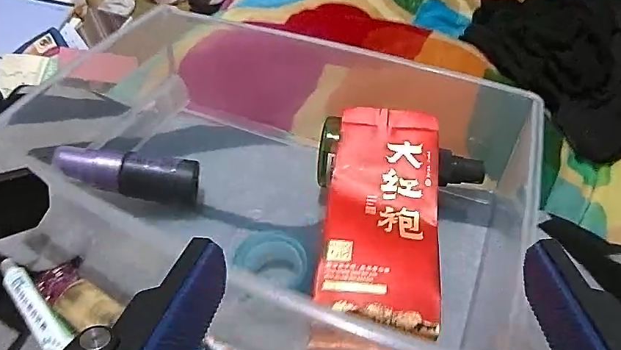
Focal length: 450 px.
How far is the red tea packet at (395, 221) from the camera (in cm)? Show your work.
Actual size ≈ 5.4 cm
Edges: (325, 211), (437, 227)
Size in pixels = √((437 - 325)² + (227 - 211)²) = 113 px
Distance = focal length · actual size / size in pixels = 450 · 5.4 / 113 = 21.5 cm
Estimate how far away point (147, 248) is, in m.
0.15
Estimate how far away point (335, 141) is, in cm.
24.9
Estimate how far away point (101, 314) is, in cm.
17.6
